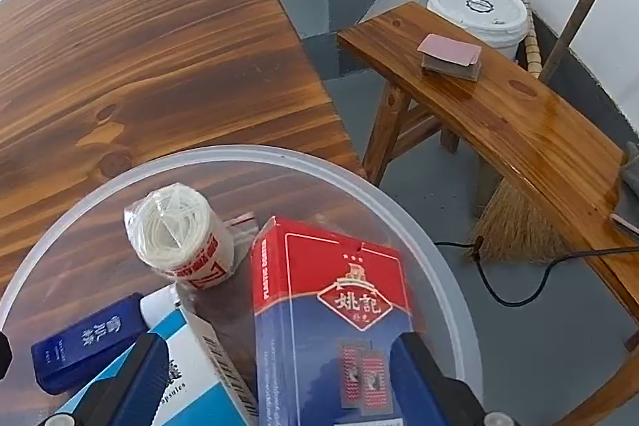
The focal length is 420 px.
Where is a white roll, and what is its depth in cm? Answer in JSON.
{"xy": [177, 237], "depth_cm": 16.9}
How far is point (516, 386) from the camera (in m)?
0.793
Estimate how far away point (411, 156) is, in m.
1.142
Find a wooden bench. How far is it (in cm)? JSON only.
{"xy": [559, 149], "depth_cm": 53.9}
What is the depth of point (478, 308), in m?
0.903
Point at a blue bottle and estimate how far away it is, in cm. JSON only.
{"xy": [87, 343], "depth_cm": 17.3}
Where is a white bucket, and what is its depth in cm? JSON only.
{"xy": [476, 8], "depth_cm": 93.7}
